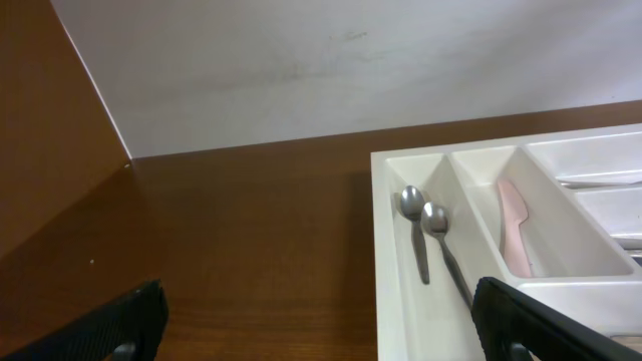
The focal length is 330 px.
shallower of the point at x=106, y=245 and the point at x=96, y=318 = point at x=96, y=318
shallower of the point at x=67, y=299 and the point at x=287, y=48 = point at x=67, y=299
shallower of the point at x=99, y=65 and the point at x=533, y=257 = point at x=533, y=257
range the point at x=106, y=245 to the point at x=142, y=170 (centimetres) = 24.3
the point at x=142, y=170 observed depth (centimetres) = 65.3
